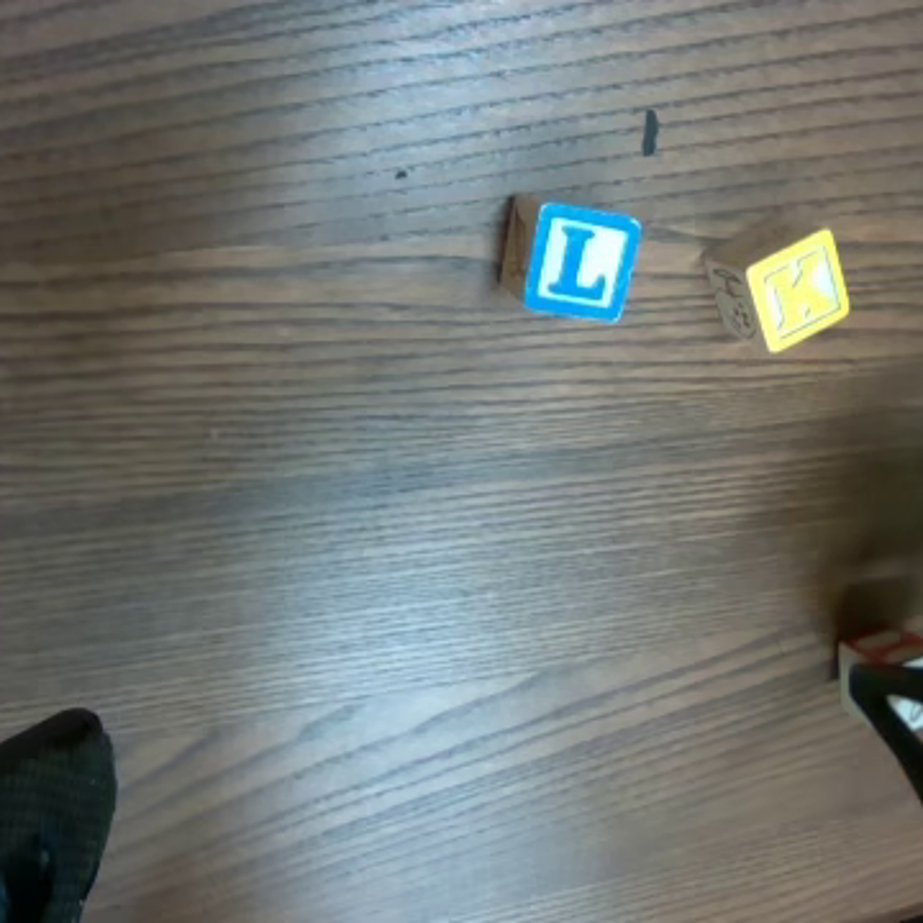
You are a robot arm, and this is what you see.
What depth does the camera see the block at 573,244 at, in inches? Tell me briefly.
The camera sees the block at 573,244 at a depth of 9.2 inches.
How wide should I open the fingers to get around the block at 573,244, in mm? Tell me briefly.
Side to side, the width of the block at 573,244 is about 37 millimeters.
